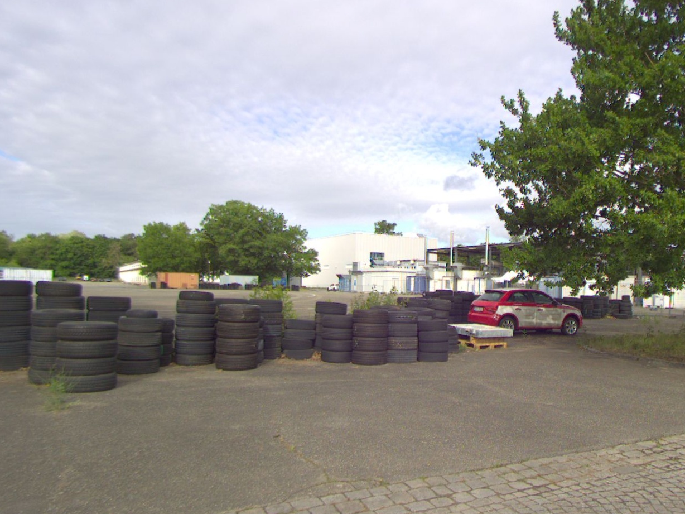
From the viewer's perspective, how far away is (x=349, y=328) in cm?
1054

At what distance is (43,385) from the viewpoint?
23.6ft

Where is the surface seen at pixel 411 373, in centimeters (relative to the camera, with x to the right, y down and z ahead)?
(111, 178, 856)

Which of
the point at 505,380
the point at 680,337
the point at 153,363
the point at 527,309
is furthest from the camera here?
the point at 527,309

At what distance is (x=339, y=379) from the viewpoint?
8028mm

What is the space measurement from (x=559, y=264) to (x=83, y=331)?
32.6ft

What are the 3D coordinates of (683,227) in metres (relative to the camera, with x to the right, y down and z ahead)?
(5.62, -0.48, 8.48)

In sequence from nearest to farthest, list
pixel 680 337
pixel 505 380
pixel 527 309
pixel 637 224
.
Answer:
pixel 505 380, pixel 637 224, pixel 680 337, pixel 527 309

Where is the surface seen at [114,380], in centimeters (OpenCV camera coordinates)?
(-301, 160, 772)

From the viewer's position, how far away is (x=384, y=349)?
10491 mm

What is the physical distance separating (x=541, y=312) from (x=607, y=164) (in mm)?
6504

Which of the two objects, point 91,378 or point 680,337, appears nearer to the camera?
point 91,378

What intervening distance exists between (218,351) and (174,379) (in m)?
1.40

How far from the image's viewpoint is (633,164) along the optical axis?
12.0 m

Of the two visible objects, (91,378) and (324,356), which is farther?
(324,356)

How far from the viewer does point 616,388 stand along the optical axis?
739cm

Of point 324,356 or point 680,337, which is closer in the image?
point 324,356

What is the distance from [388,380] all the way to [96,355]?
3863 mm

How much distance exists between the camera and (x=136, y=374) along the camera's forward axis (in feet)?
26.7

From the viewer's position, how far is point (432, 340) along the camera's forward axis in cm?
1068

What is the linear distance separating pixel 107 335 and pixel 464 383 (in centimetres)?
482

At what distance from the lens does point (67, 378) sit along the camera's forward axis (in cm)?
688

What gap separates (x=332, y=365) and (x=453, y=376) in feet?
6.86
